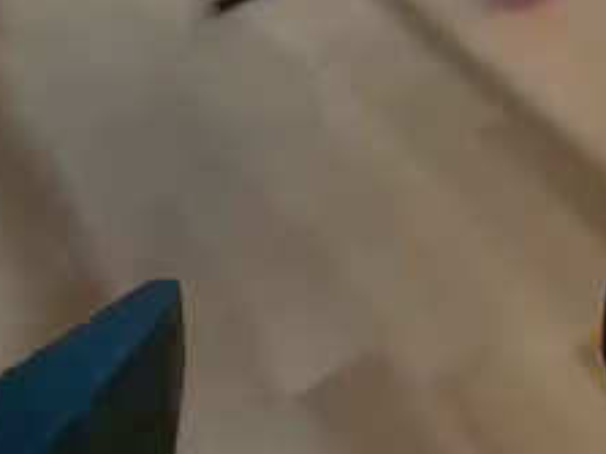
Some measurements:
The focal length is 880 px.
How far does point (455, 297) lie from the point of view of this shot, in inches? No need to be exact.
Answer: 14in from the camera.
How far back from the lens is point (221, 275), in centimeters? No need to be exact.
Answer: The camera is 38cm from point (221, 275).
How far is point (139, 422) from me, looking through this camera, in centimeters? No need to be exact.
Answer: Point (139, 422) sits about 9cm away.
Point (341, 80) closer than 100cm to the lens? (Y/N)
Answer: Y.
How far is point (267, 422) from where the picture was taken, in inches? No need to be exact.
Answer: It's roughly 13in from the lens.
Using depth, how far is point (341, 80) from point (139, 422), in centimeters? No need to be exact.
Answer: About 36cm, straight-line.
